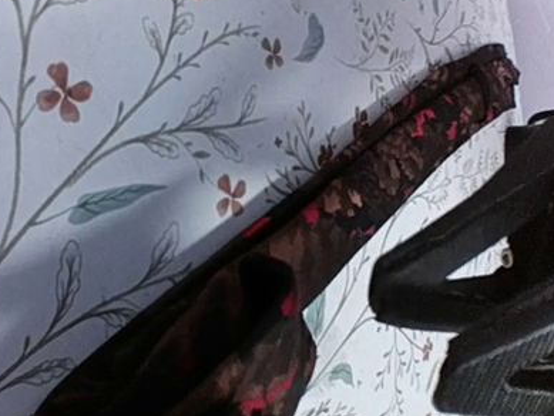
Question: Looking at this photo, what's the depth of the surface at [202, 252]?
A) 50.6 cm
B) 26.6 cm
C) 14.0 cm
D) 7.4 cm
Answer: C

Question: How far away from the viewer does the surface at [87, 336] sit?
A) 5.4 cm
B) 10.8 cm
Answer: B

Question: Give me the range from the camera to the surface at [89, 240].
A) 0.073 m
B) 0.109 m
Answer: B

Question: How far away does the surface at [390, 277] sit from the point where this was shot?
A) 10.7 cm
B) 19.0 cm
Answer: A

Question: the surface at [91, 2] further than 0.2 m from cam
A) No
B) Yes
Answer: A

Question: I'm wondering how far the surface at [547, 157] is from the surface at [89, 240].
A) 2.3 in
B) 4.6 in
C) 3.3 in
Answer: B

